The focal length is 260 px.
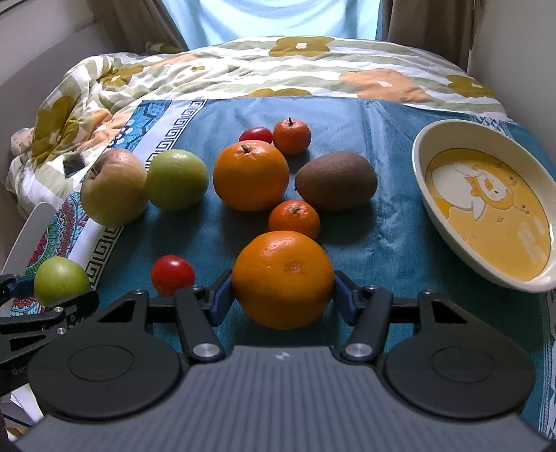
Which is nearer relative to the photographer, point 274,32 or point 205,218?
point 205,218

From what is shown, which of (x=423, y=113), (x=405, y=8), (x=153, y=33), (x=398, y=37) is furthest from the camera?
(x=153, y=33)

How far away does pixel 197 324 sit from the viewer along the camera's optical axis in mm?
70

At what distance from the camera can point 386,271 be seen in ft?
0.561

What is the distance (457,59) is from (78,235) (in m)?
1.681

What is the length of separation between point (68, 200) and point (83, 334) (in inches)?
11.73

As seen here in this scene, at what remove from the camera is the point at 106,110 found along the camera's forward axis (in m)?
0.803

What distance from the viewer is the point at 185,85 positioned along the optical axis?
2.776 ft

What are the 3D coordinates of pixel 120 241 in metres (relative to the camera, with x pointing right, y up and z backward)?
(-0.152, -0.026, -0.211)

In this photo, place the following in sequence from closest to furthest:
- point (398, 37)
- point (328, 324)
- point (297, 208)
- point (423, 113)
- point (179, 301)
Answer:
point (179, 301)
point (328, 324)
point (297, 208)
point (423, 113)
point (398, 37)

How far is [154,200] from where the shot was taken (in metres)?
0.203

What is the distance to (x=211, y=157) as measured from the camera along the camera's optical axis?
26.8 cm

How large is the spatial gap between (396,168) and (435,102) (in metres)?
0.641

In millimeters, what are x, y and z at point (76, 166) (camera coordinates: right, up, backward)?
(-664, 154, -637)

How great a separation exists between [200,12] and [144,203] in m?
1.604

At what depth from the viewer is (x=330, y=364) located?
52 mm

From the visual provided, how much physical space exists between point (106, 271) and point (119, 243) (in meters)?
0.031

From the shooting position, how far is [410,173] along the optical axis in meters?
0.225

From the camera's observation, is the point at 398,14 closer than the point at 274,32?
Yes

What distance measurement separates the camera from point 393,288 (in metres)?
0.162

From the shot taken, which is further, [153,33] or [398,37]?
[153,33]

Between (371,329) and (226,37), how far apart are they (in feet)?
5.650

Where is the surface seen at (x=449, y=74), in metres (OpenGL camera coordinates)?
(0.689, 0.569, -0.783)
